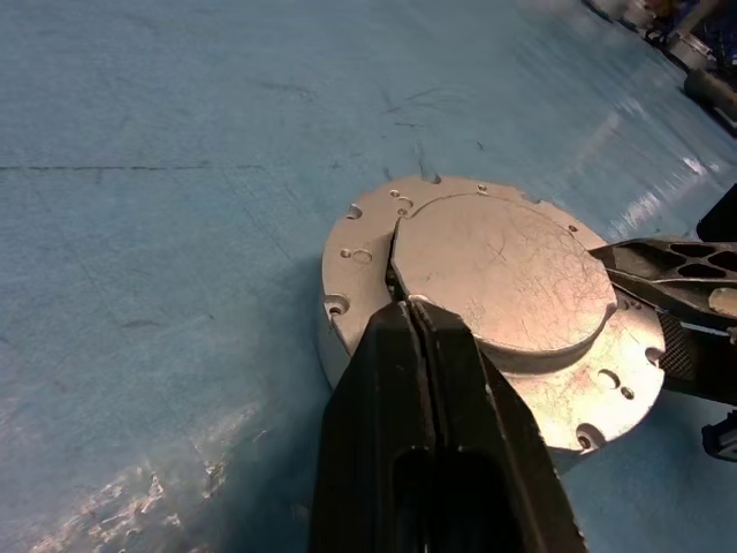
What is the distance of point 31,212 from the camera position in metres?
0.121

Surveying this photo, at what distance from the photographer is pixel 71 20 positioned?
0.176 metres

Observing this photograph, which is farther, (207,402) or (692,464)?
(692,464)

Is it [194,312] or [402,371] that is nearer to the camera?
[402,371]

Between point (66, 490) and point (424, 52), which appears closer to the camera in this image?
point (66, 490)

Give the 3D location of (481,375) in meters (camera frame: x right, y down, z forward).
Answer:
(0.018, 0.015, 0.071)

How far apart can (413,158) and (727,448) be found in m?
0.166

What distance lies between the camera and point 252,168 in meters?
0.168

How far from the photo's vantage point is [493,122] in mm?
285

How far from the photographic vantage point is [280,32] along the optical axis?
24.1 cm

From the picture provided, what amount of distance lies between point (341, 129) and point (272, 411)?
0.454ft

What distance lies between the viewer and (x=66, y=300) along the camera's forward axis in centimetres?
11.1

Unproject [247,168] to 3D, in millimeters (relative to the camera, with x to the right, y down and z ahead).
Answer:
(-44, -41, 166)

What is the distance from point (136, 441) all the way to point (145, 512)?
1.5 cm

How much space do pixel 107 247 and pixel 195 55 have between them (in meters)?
0.114

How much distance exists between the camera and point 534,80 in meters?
0.382

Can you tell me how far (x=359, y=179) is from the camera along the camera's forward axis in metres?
0.191
